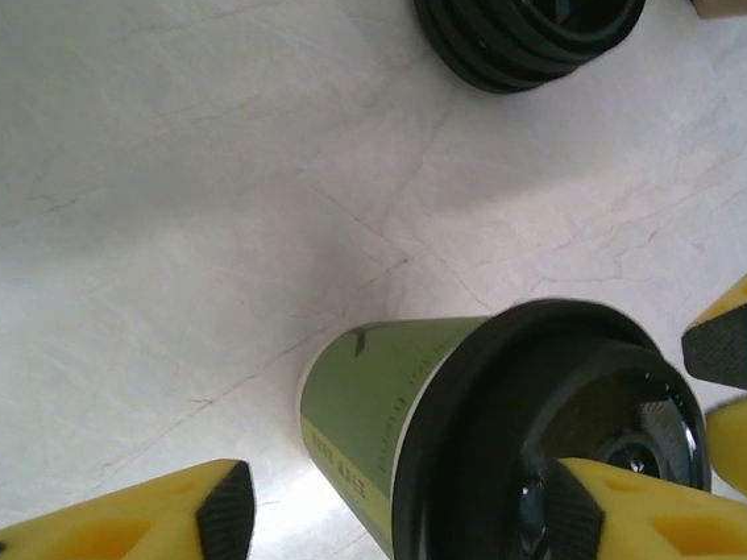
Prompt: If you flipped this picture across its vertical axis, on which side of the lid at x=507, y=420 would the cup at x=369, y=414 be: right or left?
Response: Right.

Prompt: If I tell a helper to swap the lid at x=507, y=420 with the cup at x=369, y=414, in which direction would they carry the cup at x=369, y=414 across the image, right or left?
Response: Right.

